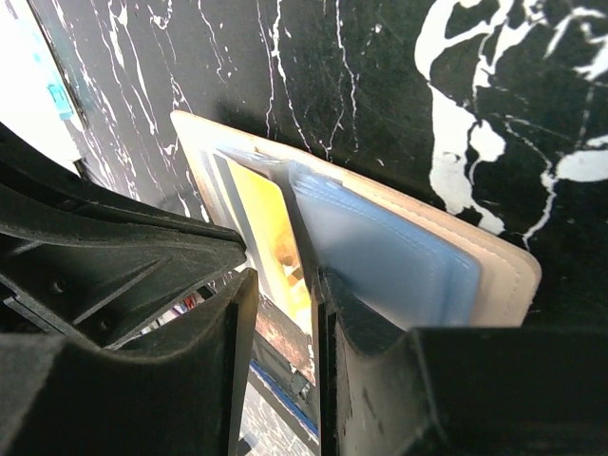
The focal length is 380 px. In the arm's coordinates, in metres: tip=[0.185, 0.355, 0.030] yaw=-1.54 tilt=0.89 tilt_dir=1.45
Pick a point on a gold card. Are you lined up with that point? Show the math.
Gold card: pixel (266, 224)
Going straight down, the gripper lands at: (301, 263)
Gap right in the image ~ -0.020 m
Gap up in the image ~ 0.010 m
Image right, in the arm's axes = (cos(yaw), sin(yaw)) = (cos(-1.54), sin(-1.54)) = (0.031, -1.000)
Image up, in the arm's axes = (-sin(yaw), cos(yaw)) = (1.000, 0.031)
Move = gap right * image right + gap up * image up = -0.020 * (0.031, -1.000) + 0.010 * (1.000, 0.031) = (0.009, 0.020) m
Target = tip + move = (0.185, 0.355) + (0.009, 0.020) = (0.194, 0.375) m
Distance to move = sqrt(0.009**2 + 0.020**2) = 0.022 m
Lined up (within 0.02 m)? 0.022 >= 0.02, so no
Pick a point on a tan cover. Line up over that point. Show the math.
Tan cover: pixel (504, 271)
Going straight down, the gripper lands at: (301, 263)
Gap right in the image ~ 0.066 m
Gap up in the image ~ 0.052 m, after correcting for the viewing angle (in raw pixels, the point is below the landing spot)
Image right, in the arm's axes = (cos(yaw), sin(yaw)) = (cos(-1.54), sin(-1.54)) = (0.031, -1.000)
Image up, in the arm's axes = (-sin(yaw), cos(yaw)) = (1.000, 0.031)
Move = gap right * image right + gap up * image up = 0.066 * (0.031, -1.000) + 0.052 * (1.000, 0.031) = (0.054, -0.064) m
Target = tip + move = (0.185, 0.355) + (0.054, -0.064) = (0.239, 0.291) m
Distance to move = sqrt(0.054**2 + (-0.064)**2) = 0.084 m
Already lined up (within 0.02 m)? 0.084 >= 0.02, so no
